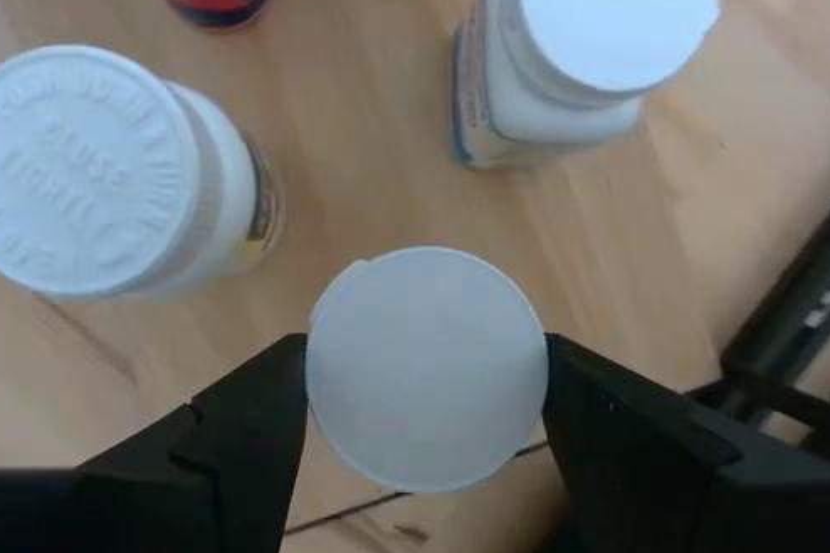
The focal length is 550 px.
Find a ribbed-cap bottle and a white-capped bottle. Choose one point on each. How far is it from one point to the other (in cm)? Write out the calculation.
Ribbed-cap bottle: pixel (96, 168), depth ≈ 9.2 cm
White-capped bottle: pixel (425, 367), depth ≈ 9.4 cm
Difference across the image ≈ 6.5 cm
Depth difference = 9.4 − 9.2 = 0.2 cm
Distance = √(difference across the image² + depth difference²) = √(6.5² + 0.2²) = 6.5 cm
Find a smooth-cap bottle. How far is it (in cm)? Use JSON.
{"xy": [582, 47], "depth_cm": 10.5}
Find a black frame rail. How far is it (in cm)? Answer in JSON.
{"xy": [817, 318], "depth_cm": 22.0}
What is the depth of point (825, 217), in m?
0.238
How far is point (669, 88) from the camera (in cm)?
23.3
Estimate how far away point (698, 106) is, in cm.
23.4
